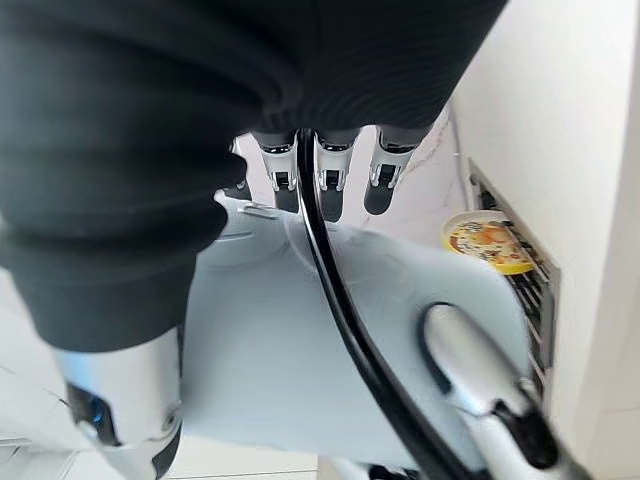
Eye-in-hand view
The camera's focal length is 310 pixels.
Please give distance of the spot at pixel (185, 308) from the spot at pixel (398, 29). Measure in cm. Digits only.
7.6

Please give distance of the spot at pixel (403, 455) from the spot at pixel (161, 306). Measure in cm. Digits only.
11.4

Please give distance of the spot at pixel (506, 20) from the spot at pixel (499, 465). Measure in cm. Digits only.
62.3

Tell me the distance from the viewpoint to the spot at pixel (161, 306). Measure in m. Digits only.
0.070

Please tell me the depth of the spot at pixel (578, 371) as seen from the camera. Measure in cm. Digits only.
49.4

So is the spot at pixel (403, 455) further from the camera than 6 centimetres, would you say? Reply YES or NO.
YES

